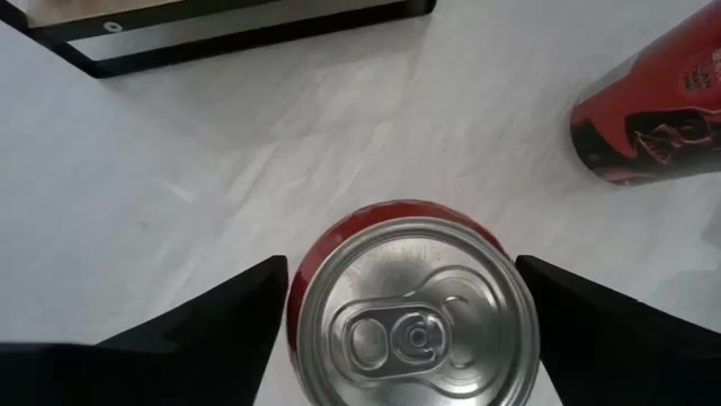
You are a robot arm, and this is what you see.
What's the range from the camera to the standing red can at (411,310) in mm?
77
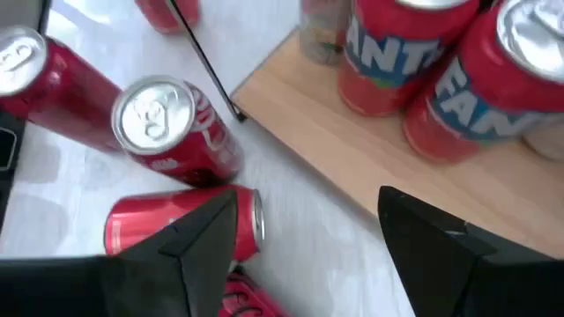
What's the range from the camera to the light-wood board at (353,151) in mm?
246
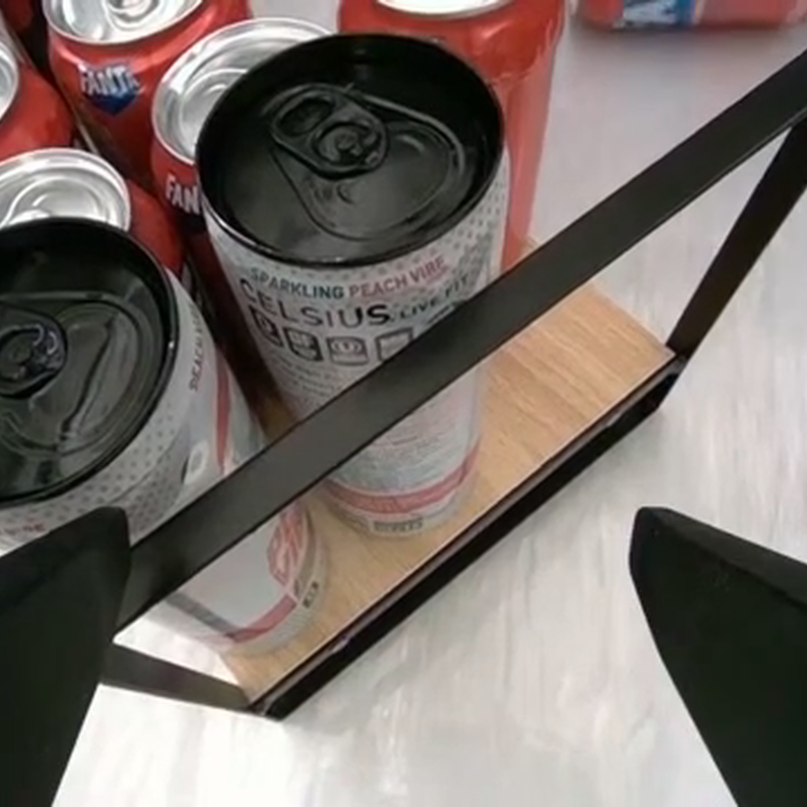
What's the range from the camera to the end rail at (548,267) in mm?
133
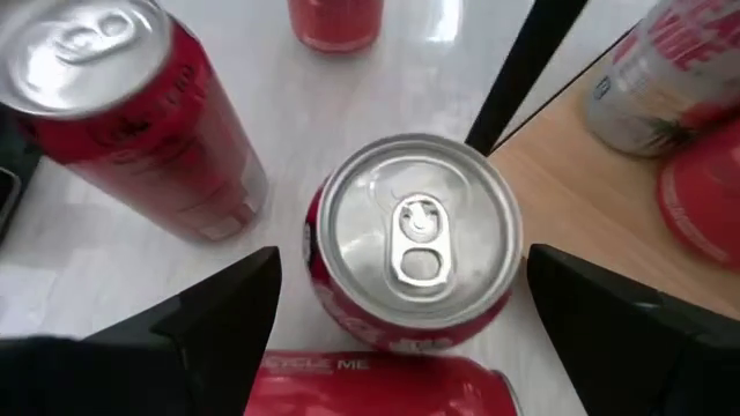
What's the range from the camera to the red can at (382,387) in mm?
142
